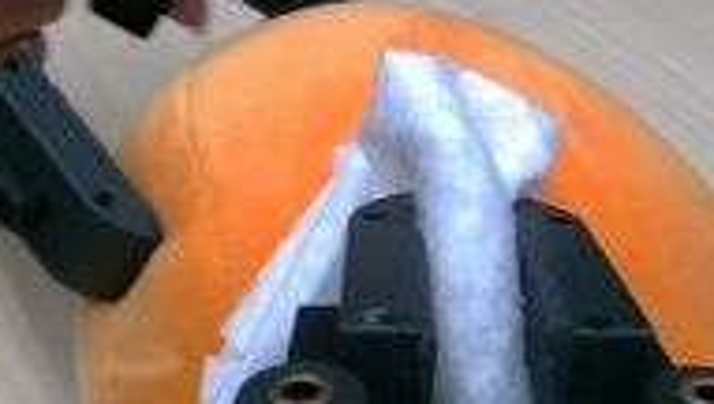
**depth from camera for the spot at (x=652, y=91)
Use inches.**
14.0 inches

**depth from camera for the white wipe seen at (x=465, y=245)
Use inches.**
3.5 inches

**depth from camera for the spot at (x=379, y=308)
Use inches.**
2.9 inches

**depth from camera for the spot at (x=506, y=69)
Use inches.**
5.3 inches

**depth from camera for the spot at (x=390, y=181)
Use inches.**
4.2 inches

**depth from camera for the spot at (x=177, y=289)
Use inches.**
4.2 inches

